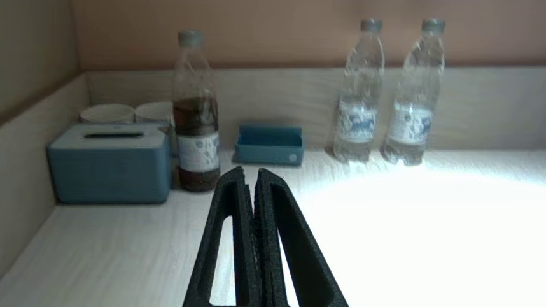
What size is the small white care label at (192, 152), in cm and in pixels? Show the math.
Real span: about 5.8 cm
Edges: (178, 154), (217, 151)
Span in pixels = sqrt((217 - 178)^2 + (154 - 151)^2) = 39 px
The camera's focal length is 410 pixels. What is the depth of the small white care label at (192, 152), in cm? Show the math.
Distance from the camera = focal length * real span / span in pixels = 410 * 5.8 / 39 = 61.0 cm
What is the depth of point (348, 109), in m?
0.689
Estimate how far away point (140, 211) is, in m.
0.591
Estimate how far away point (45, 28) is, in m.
0.602
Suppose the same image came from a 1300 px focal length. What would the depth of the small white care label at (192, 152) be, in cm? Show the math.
Distance from the camera = focal length * real span / span in pixels = 1300 * 5.8 / 39 = 193.3 cm
